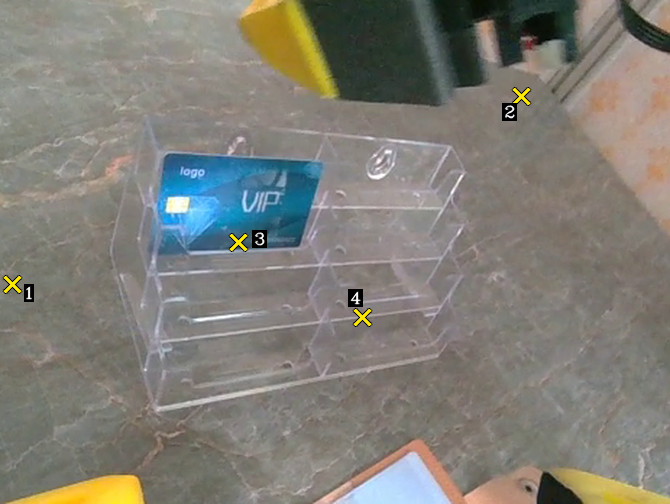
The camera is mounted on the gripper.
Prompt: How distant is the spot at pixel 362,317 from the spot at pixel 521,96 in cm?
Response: 53.6 centimeters

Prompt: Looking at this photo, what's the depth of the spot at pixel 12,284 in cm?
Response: 28.5 centimeters

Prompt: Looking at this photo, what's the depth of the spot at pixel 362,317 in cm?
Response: 37.0 centimeters

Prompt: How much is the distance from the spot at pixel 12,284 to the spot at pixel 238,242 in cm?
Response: 11.6 centimeters

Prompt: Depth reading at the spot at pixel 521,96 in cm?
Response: 78.1 centimeters

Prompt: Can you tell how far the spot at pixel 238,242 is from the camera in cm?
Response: 29.9 centimeters

